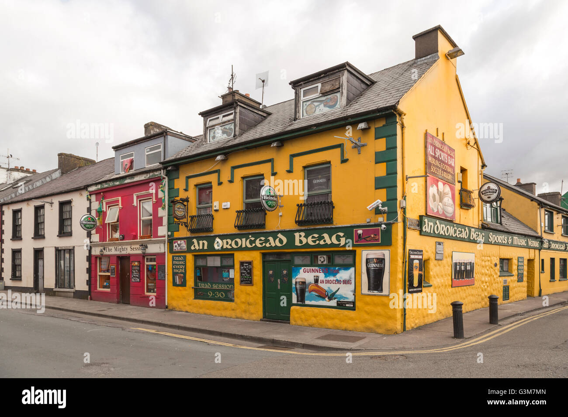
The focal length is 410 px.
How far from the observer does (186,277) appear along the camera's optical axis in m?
17.1

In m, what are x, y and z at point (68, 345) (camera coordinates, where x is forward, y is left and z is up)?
(10.28, 5.36, -3.43)

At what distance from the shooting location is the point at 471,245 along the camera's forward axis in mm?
16844

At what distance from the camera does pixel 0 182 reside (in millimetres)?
39062

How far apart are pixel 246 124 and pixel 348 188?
256 inches

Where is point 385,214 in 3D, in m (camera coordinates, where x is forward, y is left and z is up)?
(11.89, -2.93, -0.18)

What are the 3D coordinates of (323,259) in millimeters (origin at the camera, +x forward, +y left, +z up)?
(13141, -1274, -1622)

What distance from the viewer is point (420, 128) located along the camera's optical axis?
13.5 meters

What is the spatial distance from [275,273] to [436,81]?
9047mm

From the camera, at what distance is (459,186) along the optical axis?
53.7 ft

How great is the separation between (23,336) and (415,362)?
33.8 ft

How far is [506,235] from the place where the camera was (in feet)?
66.4

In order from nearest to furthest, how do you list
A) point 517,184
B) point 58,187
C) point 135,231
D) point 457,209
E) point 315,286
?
1. point 315,286
2. point 457,209
3. point 135,231
4. point 58,187
5. point 517,184

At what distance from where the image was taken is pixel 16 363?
327 inches

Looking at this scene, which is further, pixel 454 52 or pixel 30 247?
pixel 30 247

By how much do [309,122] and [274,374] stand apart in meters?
8.87

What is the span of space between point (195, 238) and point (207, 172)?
272cm

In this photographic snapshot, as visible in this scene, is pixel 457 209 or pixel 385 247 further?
pixel 457 209

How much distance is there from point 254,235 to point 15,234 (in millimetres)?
20325

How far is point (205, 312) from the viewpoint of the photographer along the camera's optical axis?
16234mm

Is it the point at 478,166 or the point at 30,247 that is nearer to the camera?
the point at 478,166

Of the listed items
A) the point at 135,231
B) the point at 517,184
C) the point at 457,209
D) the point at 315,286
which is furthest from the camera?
the point at 517,184
